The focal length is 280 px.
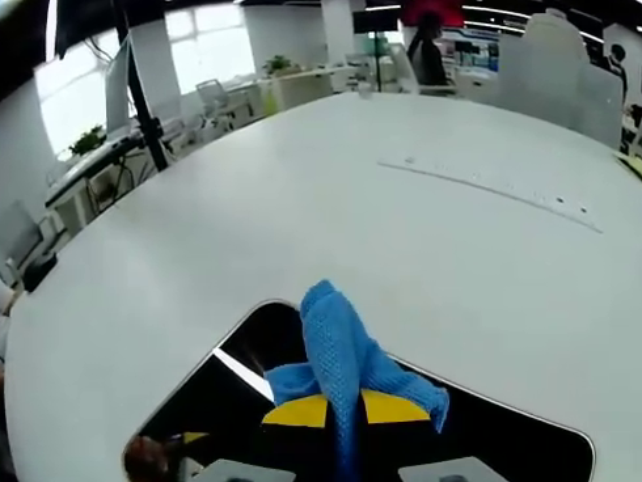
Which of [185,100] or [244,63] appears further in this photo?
[244,63]

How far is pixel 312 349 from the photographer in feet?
0.381

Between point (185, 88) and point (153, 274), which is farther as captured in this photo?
point (185, 88)

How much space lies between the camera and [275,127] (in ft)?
1.979

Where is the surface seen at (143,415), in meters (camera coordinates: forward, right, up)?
(0.122, -0.115, -0.106)

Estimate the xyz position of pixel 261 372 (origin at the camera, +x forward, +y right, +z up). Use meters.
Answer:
(0.138, -0.034, -0.072)

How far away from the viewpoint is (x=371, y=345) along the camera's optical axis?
12.1 centimetres

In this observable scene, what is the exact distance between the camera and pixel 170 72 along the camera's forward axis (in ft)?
11.609

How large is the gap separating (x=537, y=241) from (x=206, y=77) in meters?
5.348

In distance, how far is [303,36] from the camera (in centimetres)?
495.8

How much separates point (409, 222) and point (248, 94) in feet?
14.599

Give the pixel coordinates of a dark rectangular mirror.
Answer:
[526, 442]

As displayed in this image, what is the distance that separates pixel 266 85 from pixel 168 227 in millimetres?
3734

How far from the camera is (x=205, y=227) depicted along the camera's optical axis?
28.4 cm

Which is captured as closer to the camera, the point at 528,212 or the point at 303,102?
the point at 528,212

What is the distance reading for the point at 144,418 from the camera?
12.1cm

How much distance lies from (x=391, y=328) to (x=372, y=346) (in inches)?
1.43

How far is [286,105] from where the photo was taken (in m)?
3.360

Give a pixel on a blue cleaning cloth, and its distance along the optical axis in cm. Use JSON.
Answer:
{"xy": [336, 343], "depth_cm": 11.3}
